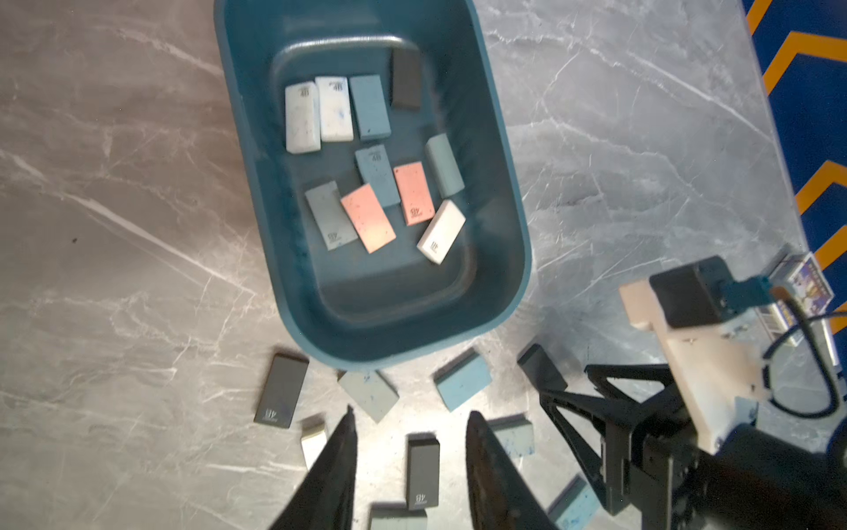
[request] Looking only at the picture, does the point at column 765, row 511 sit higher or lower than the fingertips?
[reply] Lower.
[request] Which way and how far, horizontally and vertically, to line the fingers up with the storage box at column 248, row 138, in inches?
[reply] Left 3.6 inches, up 2.8 inches.
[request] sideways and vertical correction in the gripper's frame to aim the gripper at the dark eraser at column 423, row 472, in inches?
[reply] Right 0.3 inches, down 6.2 inches.
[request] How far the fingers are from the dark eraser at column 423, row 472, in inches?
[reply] Roughly 6.8 inches.
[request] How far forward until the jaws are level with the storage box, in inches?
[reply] Roughly 4.4 inches.
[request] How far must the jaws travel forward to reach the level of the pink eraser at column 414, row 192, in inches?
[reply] Roughly 7.0 inches.
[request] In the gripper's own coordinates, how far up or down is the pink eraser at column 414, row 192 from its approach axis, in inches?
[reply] Up 1.0 inches.
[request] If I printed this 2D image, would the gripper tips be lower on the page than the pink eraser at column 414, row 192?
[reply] Yes.
